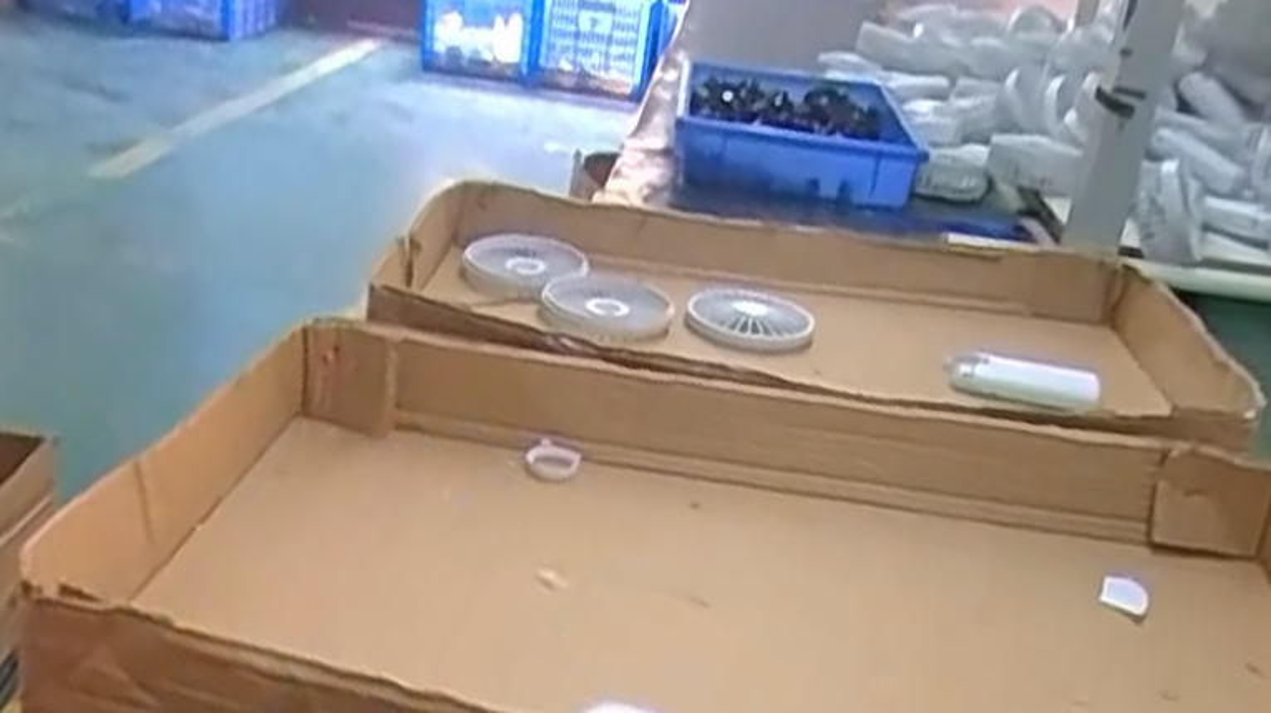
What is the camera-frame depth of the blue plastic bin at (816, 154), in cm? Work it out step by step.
Edge pixels: (675, 117), (927, 152)
Physical span parallel to the image plane ≈ 25.9 cm
Apparent span = √((927 − 675)² + (152 − 117)²) = 254 px
Focal length ≈ 1320 px
Depth = focal length × physical span ÷ apparent span = 1320 × 25.9 ÷ 254 = 134.6 cm
